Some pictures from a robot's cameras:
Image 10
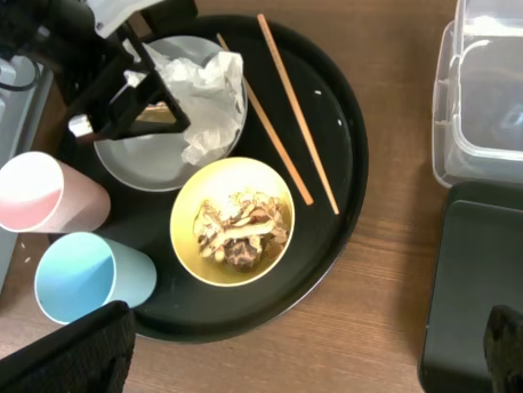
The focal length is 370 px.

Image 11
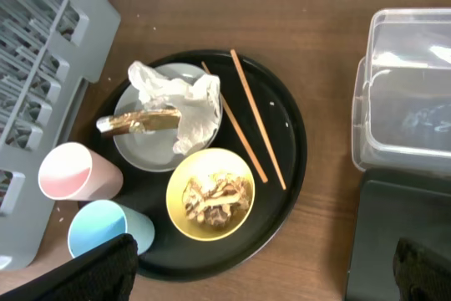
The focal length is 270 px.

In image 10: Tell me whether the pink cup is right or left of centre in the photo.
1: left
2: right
1
